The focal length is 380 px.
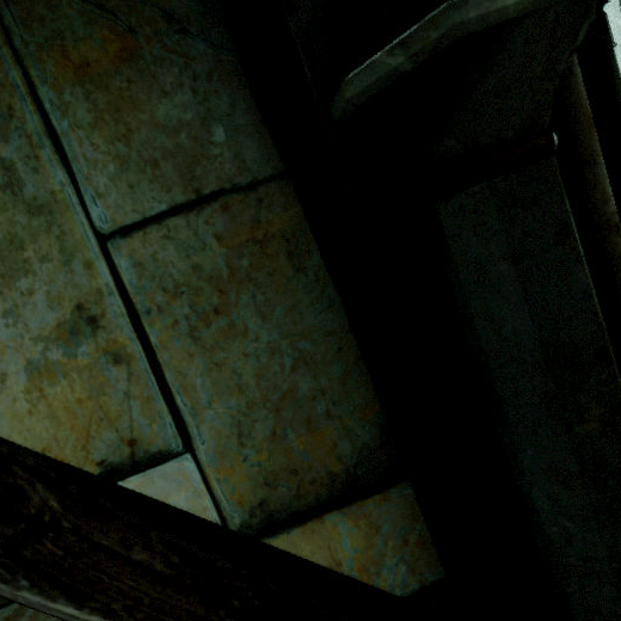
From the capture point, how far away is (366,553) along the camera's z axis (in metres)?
0.79

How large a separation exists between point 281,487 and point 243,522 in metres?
0.10

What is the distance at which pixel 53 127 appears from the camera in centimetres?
64

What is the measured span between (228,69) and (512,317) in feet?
2.08

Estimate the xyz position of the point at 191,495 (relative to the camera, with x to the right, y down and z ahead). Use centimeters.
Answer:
(-23, 36, 72)

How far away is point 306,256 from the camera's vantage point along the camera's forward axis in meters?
0.73

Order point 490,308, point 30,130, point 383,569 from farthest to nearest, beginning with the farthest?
point 383,569
point 30,130
point 490,308

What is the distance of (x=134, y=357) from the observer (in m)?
0.68

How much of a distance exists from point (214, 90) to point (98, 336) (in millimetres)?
492

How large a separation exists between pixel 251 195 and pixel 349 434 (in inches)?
19.8

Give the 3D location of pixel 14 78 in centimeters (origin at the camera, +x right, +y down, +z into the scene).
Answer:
(-50, -40, 63)

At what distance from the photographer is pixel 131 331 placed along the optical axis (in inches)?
26.9

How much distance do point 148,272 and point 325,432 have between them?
458 mm

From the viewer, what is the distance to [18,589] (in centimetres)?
71

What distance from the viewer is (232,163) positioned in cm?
70

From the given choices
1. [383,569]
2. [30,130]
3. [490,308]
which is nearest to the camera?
[490,308]

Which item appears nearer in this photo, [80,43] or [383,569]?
[80,43]

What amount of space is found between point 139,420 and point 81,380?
0.13m

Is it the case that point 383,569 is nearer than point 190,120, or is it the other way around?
point 190,120

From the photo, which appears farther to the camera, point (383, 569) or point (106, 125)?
point (383, 569)

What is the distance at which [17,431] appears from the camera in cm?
65

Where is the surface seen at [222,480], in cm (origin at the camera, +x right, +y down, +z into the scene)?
(-17, 33, 73)

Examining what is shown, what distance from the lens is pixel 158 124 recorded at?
67 centimetres
